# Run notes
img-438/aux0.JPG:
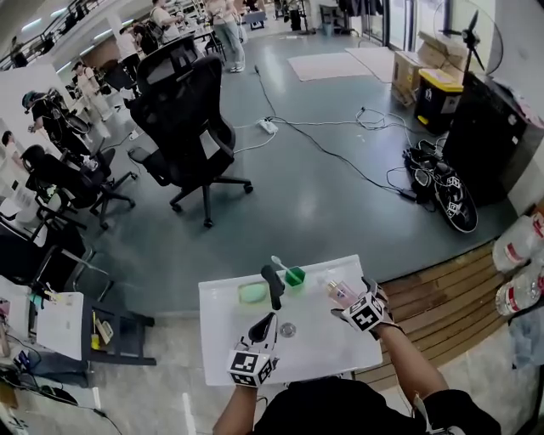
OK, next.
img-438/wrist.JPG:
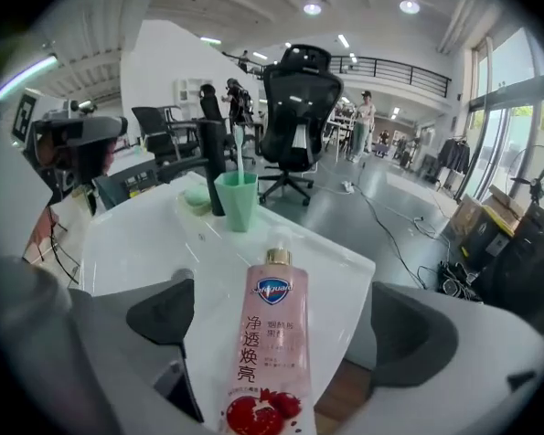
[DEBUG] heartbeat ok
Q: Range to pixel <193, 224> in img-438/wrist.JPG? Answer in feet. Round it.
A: 1
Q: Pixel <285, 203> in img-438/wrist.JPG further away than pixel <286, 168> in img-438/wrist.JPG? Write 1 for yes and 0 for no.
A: 1
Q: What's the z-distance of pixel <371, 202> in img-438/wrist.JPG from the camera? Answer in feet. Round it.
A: 5
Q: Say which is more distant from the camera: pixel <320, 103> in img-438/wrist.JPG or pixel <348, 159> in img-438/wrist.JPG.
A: pixel <348, 159> in img-438/wrist.JPG
